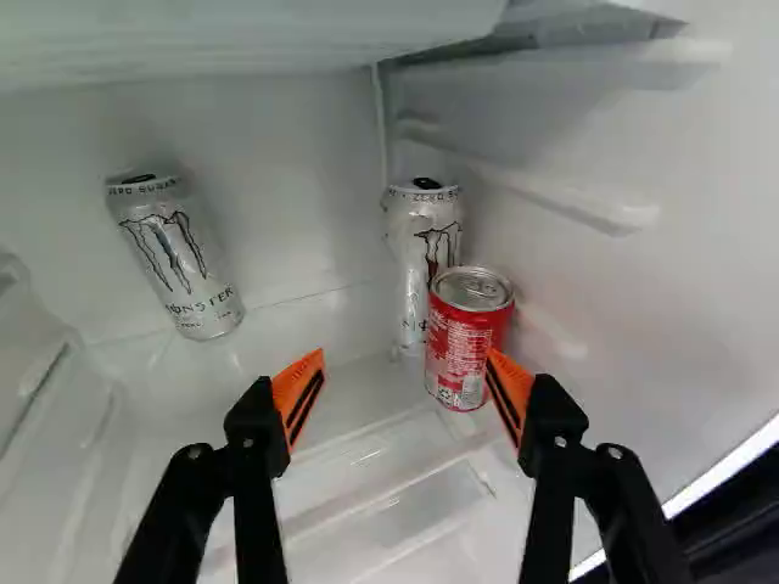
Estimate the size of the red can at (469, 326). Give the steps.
Real size ≈ 10.7 cm
Opposite edges: (464, 410), (473, 266)
Apparent size = √((473 − 464)² + (410 − 266)²) = 144 px
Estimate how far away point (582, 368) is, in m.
0.18
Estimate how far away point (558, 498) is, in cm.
9.5
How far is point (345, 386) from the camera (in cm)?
43.7
